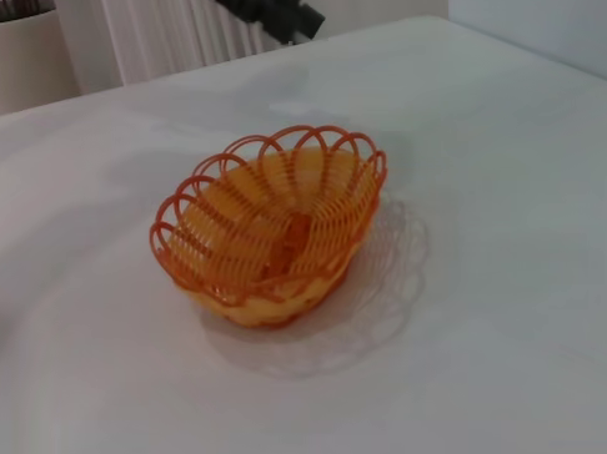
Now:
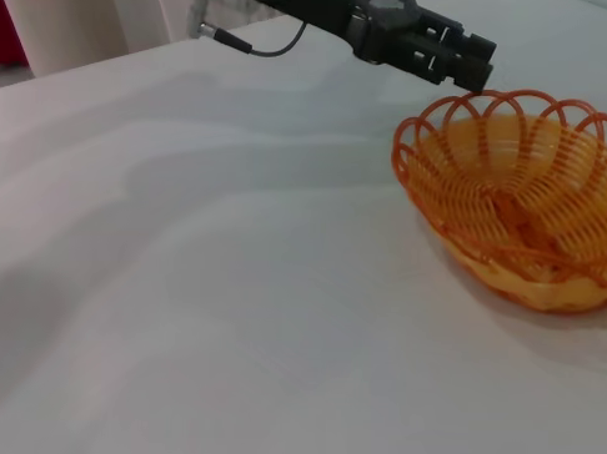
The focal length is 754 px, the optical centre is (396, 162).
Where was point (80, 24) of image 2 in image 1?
[31, 65]
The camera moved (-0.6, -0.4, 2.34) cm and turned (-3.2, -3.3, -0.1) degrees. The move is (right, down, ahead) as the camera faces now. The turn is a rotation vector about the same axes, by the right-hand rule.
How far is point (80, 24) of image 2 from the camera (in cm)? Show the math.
Same point in image 1: (31, 65)
Lens distortion: small
Corrected for the turn = (31, 65) rotated by (3.2, 3.3, 0.1) degrees = (81, 24)
Disparity in x = 81 - 80 = 1 px, too small to triangulate
Depth by eye ~ 158.9 cm
